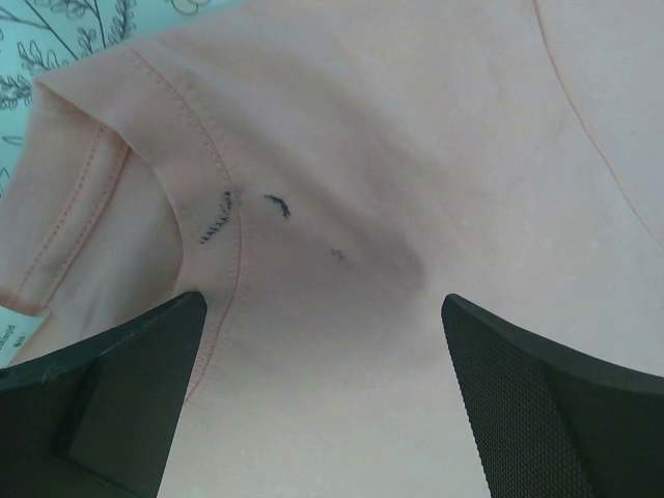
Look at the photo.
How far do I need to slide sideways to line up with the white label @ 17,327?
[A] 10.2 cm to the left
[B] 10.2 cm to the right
A

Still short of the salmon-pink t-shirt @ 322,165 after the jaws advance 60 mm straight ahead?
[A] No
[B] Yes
A

